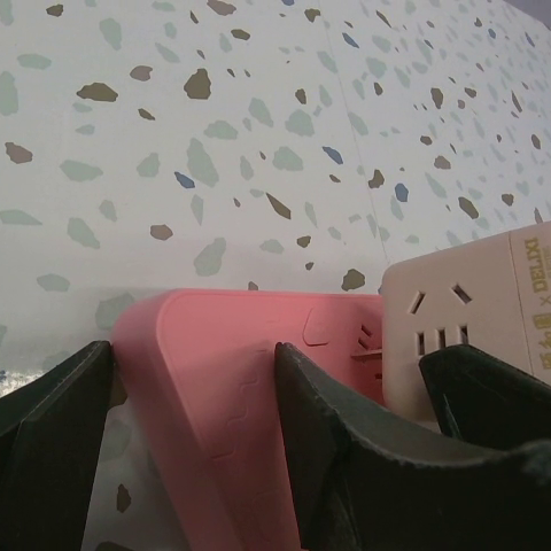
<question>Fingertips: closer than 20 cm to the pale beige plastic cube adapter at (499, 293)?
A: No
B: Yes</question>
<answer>B</answer>
